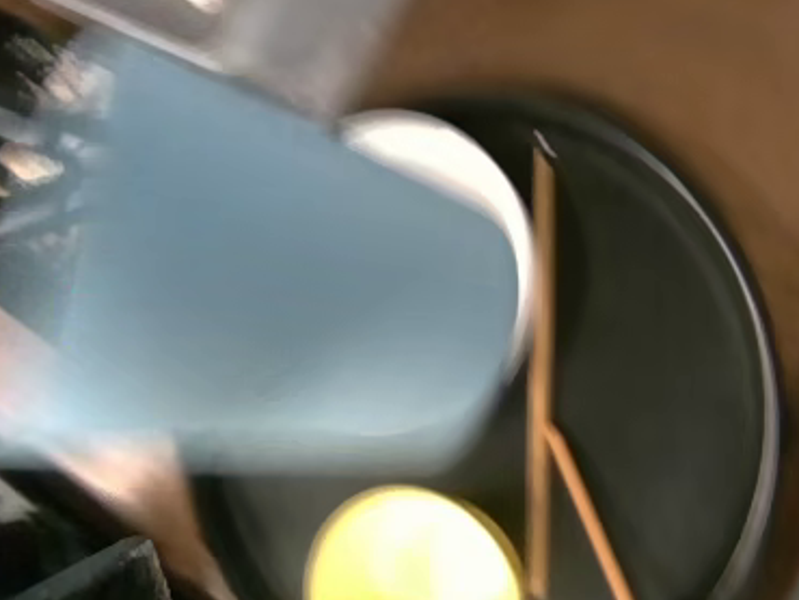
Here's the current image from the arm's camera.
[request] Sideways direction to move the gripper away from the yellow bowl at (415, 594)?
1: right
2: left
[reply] 1
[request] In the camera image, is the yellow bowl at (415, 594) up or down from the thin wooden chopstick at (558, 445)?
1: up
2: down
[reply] 2
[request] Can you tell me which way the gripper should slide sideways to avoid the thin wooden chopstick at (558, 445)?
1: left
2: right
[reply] 1
